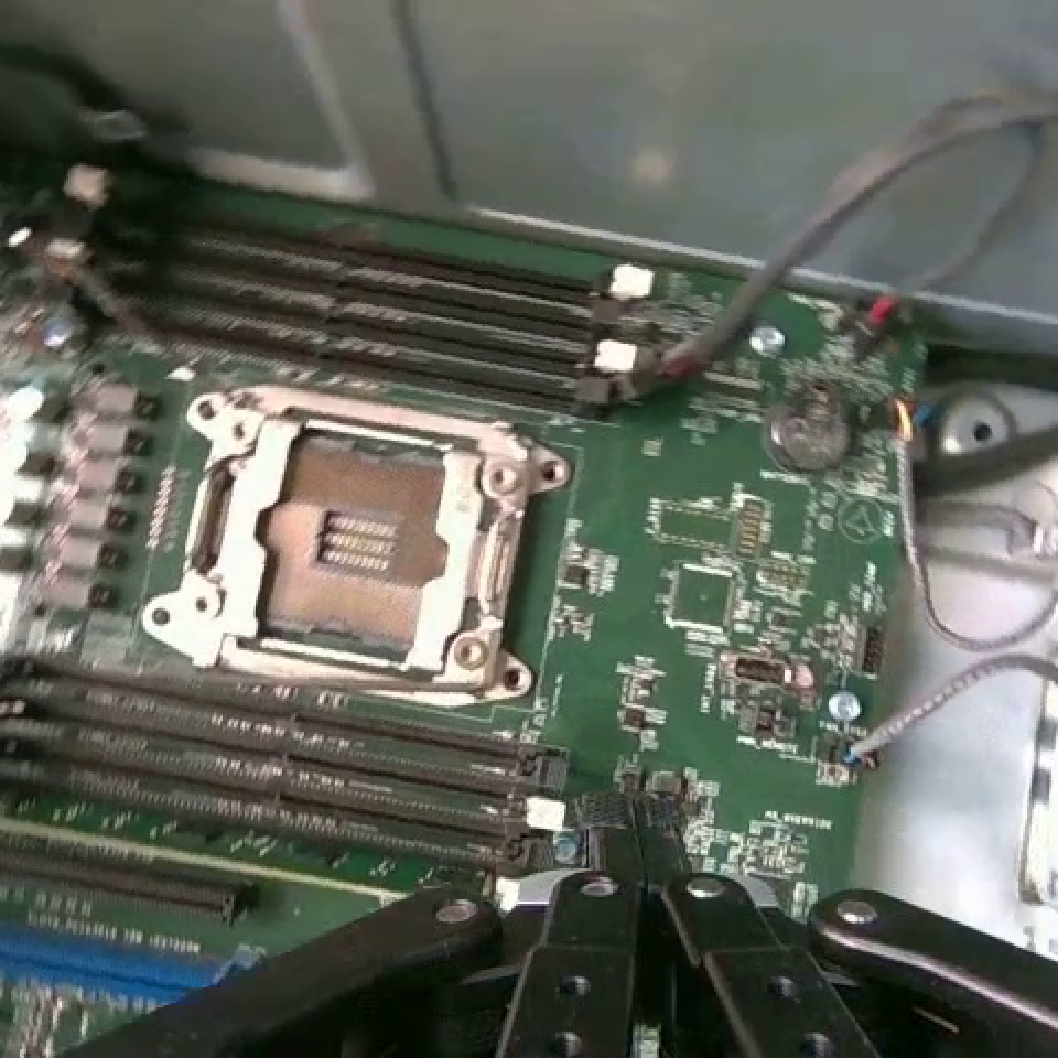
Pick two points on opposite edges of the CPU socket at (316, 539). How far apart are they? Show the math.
Actual size ~ 8.5 cm
Opposite edges: (192, 519), (511, 572)
Apparent size = sqrt((511 - 192)**2 + (572 - 519)**2) = 323 px
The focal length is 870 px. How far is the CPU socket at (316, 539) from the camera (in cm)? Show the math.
Depth = focal length * actual size / apparent size = 870 * 8.5 / 323 = 22.9 cm
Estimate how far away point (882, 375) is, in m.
0.241
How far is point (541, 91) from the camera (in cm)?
17.9
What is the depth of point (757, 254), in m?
0.231
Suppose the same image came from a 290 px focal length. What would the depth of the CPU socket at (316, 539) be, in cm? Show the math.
Depth = focal length * actual size / apparent size = 290 * 8.5 / 323 = 7.6 cm
